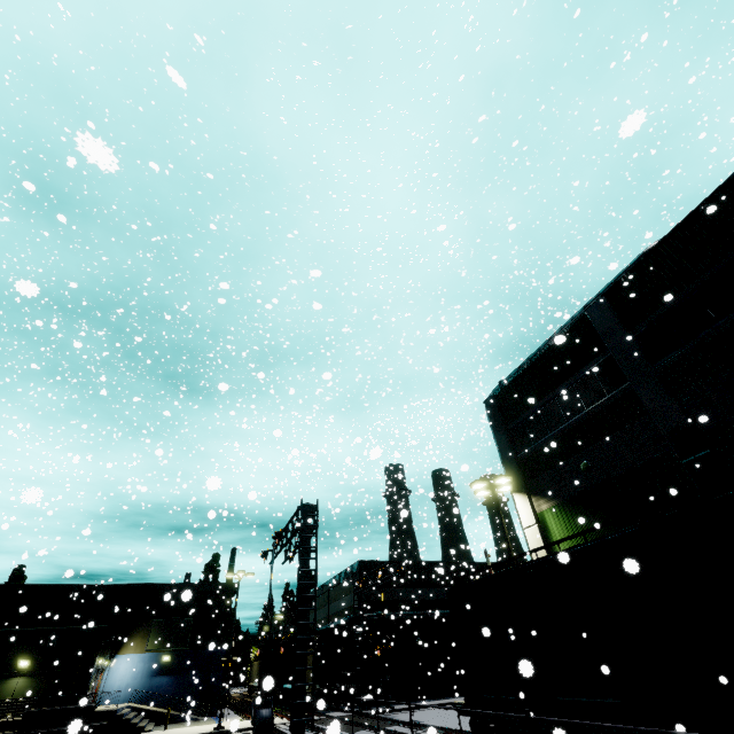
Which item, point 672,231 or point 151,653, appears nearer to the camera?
point 672,231

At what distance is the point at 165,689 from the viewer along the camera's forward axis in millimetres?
34281

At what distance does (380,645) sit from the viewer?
109 ft

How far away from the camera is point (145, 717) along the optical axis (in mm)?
30469

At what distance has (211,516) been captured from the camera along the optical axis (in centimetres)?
770

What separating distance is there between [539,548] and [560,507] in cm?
603

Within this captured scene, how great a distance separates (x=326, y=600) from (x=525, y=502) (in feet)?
117

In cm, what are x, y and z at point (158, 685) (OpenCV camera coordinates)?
(-1946, 2976, 3431)

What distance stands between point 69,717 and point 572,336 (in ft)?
128

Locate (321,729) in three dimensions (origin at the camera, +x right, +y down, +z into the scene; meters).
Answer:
(-2.55, 20.45, 20.67)

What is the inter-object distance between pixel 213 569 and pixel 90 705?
3889 cm

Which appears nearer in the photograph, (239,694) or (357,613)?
(357,613)

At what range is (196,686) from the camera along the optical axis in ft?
115

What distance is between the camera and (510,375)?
22344 mm

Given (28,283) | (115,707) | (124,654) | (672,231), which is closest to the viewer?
(28,283)

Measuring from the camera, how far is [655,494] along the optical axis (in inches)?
518

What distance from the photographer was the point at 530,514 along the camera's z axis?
17906 millimetres

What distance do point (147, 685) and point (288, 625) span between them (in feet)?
113

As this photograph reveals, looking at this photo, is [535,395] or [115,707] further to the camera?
[115,707]

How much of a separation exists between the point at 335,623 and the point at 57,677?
71.8ft

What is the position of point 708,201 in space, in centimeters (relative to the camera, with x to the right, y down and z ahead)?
(1227, -596, 1320)

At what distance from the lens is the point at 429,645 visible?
3478 cm

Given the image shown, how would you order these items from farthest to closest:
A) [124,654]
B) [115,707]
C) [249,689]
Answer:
[249,689], [124,654], [115,707]
